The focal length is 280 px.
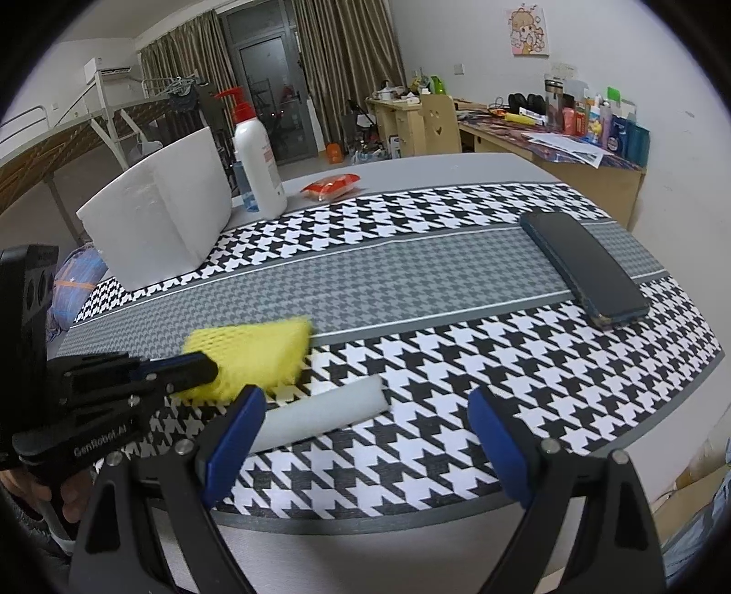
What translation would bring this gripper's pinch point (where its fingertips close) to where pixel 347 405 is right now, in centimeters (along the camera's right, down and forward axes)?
(-1.1, 1.5, 1.9)

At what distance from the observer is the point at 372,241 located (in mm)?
277

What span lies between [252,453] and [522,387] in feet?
0.551

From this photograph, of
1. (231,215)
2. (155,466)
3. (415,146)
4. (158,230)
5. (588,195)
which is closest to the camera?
(155,466)

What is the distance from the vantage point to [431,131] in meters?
1.034

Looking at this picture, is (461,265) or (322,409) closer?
(322,409)

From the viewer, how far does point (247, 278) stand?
0.881ft

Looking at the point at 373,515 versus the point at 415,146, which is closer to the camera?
the point at 373,515

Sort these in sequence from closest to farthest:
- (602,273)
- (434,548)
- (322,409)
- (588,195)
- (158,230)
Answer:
(434,548) → (322,409) → (602,273) → (158,230) → (588,195)

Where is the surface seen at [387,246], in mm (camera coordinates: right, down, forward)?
(20, -62, 264)

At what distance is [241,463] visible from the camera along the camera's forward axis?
0.269 feet

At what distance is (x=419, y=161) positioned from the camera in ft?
1.465

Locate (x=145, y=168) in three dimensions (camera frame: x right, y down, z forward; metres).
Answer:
(-0.234, -0.151, 0.198)

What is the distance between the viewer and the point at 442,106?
0.808 metres

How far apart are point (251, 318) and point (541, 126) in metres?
1.172

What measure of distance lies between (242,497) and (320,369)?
0.098 metres

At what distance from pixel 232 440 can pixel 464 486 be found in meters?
0.111

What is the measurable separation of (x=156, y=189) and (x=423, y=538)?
0.372m

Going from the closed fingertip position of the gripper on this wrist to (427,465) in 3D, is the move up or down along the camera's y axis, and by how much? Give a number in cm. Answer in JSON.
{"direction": "down", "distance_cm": 4.3}

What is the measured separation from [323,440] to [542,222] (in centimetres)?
28.4

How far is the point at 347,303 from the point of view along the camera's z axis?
0.220m

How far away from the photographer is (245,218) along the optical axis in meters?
0.392

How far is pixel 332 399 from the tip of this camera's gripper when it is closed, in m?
0.032

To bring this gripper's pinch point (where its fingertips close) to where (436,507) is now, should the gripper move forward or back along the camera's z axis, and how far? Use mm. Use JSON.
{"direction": "back", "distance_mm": 19}

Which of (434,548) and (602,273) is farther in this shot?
(602,273)

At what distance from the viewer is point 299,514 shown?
116 millimetres

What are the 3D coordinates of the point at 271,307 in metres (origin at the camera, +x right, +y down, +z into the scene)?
(-0.082, -0.003, 0.232)
